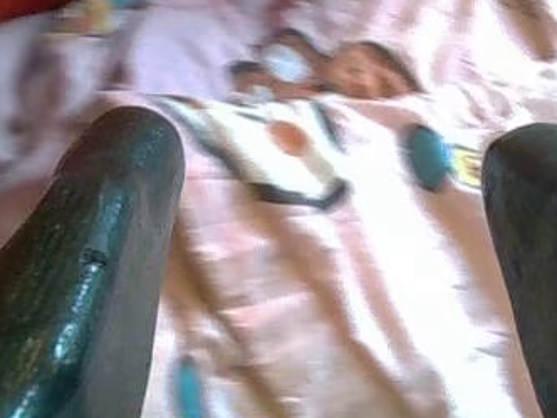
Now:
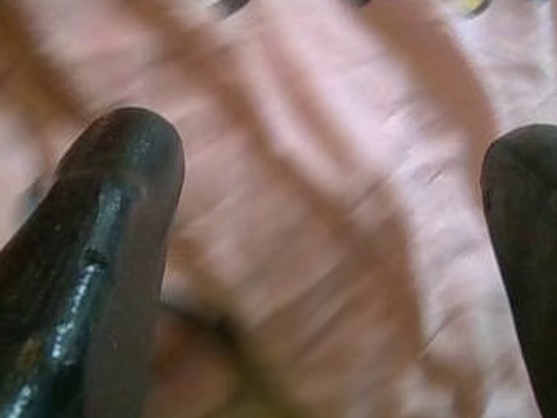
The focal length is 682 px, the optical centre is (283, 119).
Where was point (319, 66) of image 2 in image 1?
[392, 258]
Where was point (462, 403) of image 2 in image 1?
out of view
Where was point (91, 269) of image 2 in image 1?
on the gripper
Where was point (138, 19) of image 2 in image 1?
[259, 222]
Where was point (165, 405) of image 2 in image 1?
out of view
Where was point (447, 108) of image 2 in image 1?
[493, 296]
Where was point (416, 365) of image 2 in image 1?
out of view
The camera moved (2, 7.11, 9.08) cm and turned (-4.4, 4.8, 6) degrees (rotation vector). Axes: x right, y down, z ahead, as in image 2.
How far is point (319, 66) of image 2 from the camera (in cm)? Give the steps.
Same point in image 1: (392, 258)
Lens distortion: small
Corrected for the turn = (392, 258) rotated by (4.4, -4.8, -6) degrees = (344, 194)
Shift in y = 194 - 66 = 128 px
Pixels from centre = 194 - 119 = 75 px
Depth = (focal length · move down - pixels from centre · move ahead) / shift = (682 · 7.11 - 75 · 9.08) / 128 = (4849.02 - 681) / 128 = 4168.02 / 128 = 32.6 cm
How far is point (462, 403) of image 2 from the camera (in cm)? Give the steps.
Same point in image 1: out of view, so can't triangulate
Estimated depth ≈ 26.5 cm
